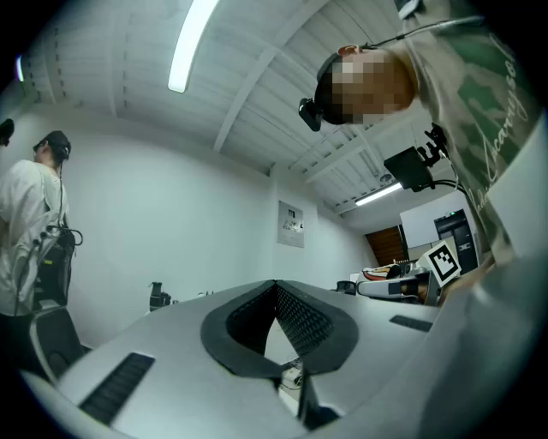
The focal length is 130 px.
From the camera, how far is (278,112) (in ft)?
4.280

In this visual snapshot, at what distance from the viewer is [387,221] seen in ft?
10.064

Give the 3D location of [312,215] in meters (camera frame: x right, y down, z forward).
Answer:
(0.656, -0.038, 2.084)

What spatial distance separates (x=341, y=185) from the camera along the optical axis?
8.189 ft

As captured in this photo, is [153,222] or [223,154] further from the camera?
[223,154]

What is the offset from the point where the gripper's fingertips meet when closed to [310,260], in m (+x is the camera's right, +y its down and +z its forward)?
(0.513, 0.542, 1.620)

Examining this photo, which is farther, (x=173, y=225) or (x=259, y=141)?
(x=259, y=141)

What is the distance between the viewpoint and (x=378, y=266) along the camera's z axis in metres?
4.193

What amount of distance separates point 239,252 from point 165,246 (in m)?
0.769

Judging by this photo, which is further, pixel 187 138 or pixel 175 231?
pixel 187 138

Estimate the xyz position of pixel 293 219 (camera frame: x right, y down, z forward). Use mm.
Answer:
(277, 28, 1776)

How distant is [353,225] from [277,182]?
9.197ft

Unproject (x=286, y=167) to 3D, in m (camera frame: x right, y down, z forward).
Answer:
(0.224, -0.857, 2.111)

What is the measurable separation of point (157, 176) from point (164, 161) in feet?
0.703

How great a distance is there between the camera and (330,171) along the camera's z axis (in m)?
2.172

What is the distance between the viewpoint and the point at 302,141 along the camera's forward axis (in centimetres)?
167.4

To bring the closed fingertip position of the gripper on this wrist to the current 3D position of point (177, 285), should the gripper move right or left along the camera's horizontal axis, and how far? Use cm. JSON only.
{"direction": "left", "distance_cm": 89.5}

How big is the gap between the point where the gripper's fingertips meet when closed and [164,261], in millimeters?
1369

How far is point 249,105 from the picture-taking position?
4.023 ft

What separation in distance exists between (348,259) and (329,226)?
3.558 ft

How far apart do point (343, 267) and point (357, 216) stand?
1.485 meters

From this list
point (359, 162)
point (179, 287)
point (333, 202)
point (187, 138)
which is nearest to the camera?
point (179, 287)

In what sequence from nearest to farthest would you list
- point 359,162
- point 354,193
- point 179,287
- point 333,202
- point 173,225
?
1. point 179,287
2. point 173,225
3. point 359,162
4. point 354,193
5. point 333,202

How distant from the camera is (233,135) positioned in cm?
158.7

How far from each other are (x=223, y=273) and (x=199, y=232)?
0.492 meters

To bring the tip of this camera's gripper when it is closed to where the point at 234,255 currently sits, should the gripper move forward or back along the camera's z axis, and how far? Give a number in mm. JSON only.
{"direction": "forward", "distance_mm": 1267}

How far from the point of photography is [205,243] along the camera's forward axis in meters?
1.244
